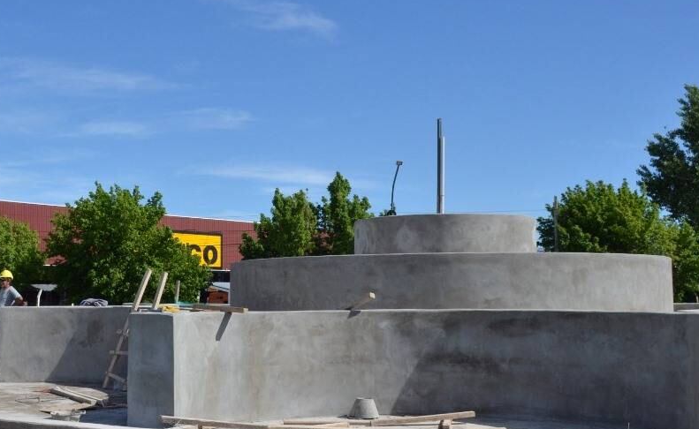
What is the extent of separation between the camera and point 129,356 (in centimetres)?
815

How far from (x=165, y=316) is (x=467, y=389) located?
3.51 m

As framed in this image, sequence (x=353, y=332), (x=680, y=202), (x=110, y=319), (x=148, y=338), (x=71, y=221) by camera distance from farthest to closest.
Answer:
(x=680, y=202), (x=71, y=221), (x=110, y=319), (x=353, y=332), (x=148, y=338)

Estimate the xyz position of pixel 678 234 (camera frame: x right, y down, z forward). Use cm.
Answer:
(1252, 79, 3434)

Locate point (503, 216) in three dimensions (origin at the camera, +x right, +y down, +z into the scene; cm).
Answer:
(195, 3, 1133)

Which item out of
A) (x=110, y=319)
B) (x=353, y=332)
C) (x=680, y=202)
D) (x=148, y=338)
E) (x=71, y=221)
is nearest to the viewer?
(x=148, y=338)

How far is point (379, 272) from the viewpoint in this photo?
34.0 feet

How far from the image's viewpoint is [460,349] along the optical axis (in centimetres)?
949

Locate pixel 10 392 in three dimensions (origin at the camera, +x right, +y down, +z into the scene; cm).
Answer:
(-413, 217, 1033)

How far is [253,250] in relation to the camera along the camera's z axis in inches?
1480

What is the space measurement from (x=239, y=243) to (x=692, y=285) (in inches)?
1147

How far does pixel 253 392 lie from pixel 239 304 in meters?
2.90

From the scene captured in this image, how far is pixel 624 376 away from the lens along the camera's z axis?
8768 millimetres

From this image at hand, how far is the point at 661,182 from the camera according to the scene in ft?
146

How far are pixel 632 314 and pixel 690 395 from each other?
3.63ft

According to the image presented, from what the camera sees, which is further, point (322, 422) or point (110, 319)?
point (110, 319)

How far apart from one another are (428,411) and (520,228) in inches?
124

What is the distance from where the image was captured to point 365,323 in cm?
949

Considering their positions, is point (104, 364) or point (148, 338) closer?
point (148, 338)

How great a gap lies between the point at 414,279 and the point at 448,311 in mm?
869

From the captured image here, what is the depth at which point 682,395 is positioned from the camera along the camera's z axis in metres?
8.01

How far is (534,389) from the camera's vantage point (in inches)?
365

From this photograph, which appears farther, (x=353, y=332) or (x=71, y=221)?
(x=71, y=221)
